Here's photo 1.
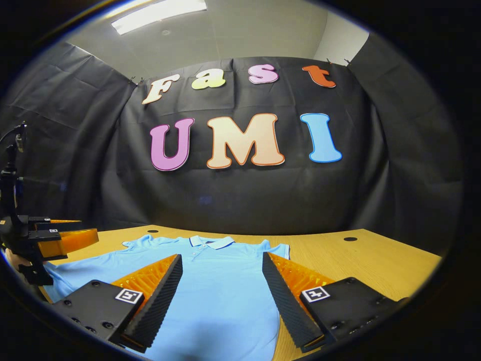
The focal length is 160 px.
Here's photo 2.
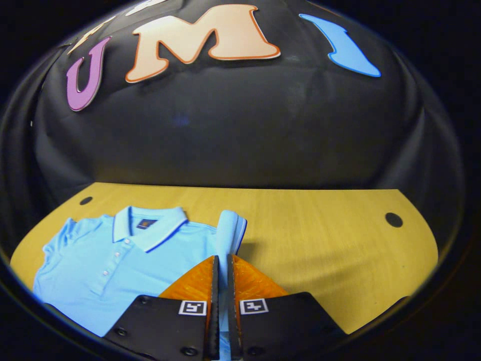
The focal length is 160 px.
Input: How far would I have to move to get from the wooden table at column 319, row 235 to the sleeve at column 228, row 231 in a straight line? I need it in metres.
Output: Approximately 0.179m.
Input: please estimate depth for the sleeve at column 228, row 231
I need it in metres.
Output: Roughly 0.151m.
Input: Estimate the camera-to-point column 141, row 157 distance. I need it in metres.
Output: Approximately 0.383m.
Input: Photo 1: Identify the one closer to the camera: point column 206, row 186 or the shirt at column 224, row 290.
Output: The shirt at column 224, row 290 is closer to the camera.
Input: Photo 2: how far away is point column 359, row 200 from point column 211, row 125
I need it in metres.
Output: The distance is about 0.405m.
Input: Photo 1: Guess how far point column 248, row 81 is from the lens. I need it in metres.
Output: Roughly 0.801m.
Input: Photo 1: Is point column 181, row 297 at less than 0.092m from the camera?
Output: Nope.
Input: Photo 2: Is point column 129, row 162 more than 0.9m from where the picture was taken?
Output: Nope.
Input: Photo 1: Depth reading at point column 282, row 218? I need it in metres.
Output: Roughly 0.673m.
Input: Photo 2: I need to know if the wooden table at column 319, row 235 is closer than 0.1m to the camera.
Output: Nope.
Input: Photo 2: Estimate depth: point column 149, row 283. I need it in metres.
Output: Its depth is about 0.149m.
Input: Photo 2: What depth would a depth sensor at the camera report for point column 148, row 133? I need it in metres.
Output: It's 0.341m away.
